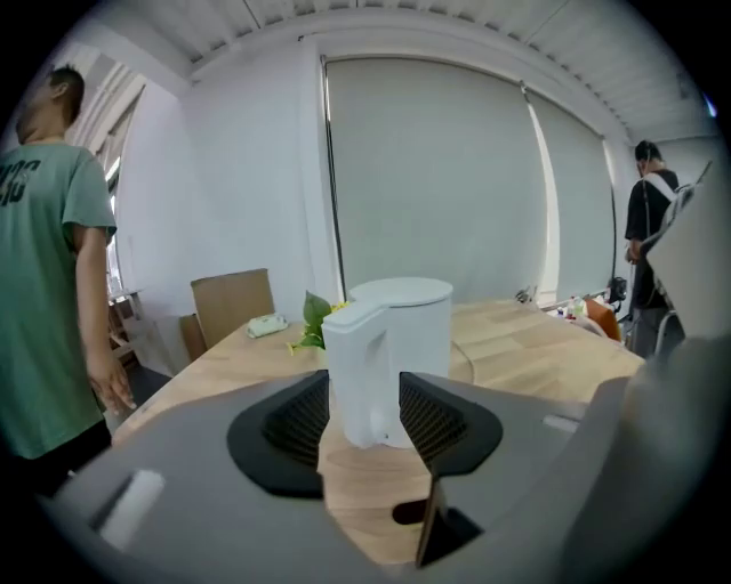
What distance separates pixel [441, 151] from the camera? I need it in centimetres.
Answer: approx. 88.6 cm
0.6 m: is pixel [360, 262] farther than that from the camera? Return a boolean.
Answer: true
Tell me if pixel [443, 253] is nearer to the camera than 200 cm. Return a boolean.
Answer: true
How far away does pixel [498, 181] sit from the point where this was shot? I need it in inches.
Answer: approx. 35.8 in
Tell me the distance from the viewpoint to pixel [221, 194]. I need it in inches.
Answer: approx. 29.4 in
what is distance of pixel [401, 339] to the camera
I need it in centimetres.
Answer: approx. 16.6 cm
